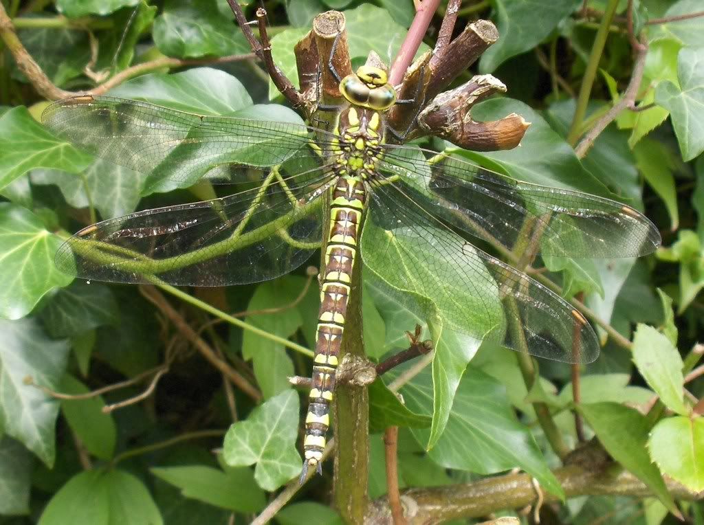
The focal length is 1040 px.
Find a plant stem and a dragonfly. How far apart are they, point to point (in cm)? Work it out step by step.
Plant stem: at (232, 319), depth: about 17.7 cm
Dragonfly: at (342, 222), depth: about 16.5 cm
Difference in the image plane: about 2.5 cm
Depth difference = 17.7 - 16.5 = 1.2 cm
Straight-line distance = sqrt(difference in the image plane^2 + depth difference^2) = sqrt(2.5^2 + 1.2^2) = 2.8 cm
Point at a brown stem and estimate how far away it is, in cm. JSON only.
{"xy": [199, 341], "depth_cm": 20.9}
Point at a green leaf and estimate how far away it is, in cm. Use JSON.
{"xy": [480, 430], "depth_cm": 16.8}
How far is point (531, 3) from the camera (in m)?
0.19
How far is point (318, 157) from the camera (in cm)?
16.5
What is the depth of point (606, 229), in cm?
16.0
